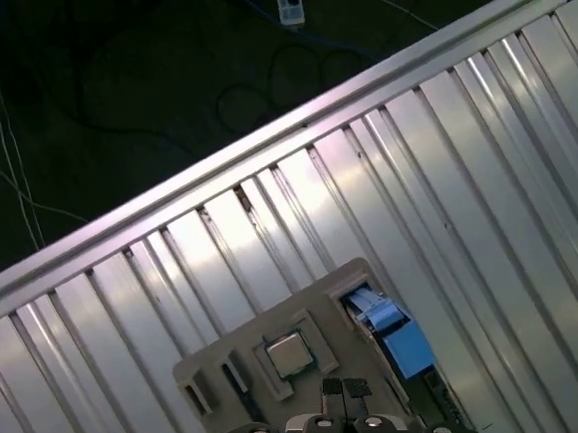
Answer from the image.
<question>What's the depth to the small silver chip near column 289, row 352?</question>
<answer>I'd say 35.2 centimeters.</answer>
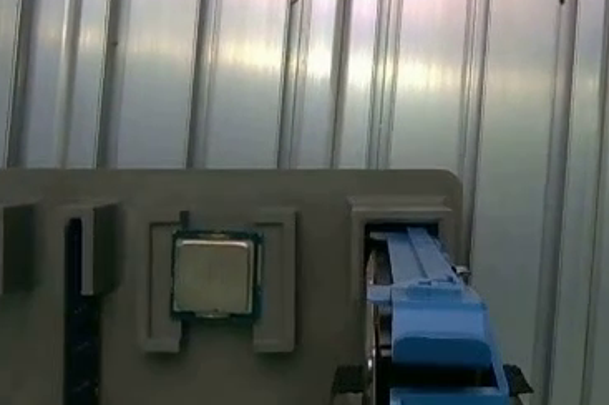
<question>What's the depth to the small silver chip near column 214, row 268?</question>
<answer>I'd say 26.9 centimeters.</answer>
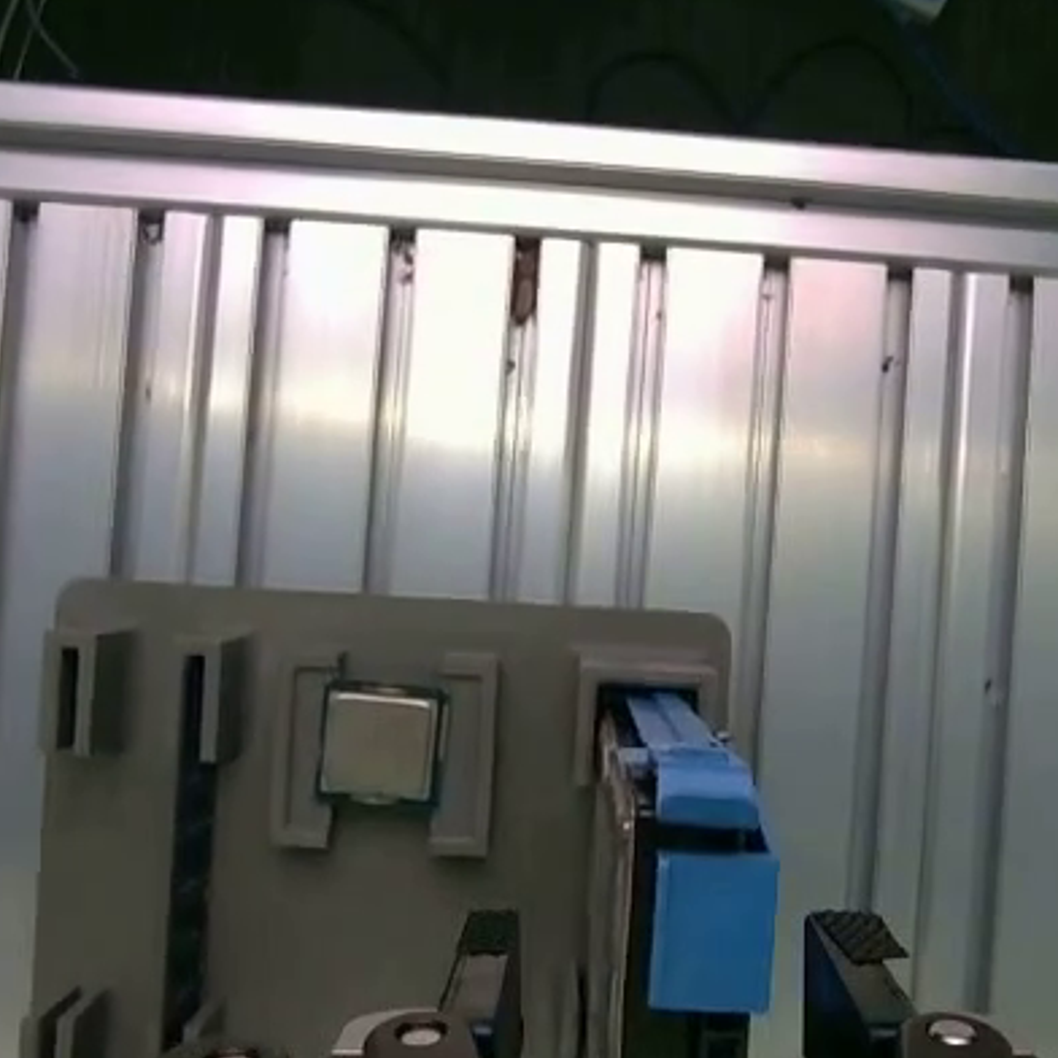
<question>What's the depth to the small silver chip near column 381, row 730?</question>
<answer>I'd say 31.4 centimeters.</answer>
